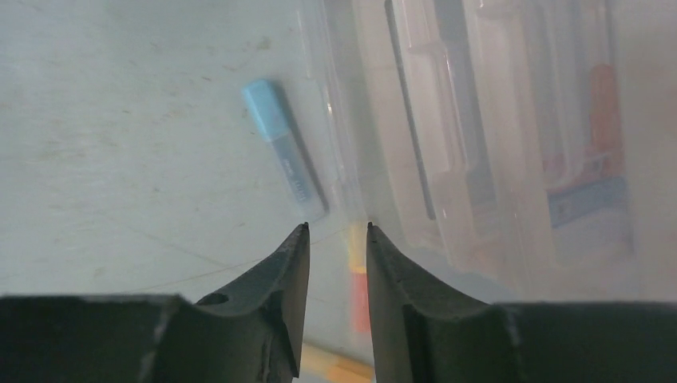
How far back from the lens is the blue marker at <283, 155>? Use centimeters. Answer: around 27.0 cm
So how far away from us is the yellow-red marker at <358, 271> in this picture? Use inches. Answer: around 11.9 in
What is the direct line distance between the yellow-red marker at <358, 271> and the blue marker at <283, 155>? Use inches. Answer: around 4.7 in
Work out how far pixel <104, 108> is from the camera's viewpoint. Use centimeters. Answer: around 24.7 cm
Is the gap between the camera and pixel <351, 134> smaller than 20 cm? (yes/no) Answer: no
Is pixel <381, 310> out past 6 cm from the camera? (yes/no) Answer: yes
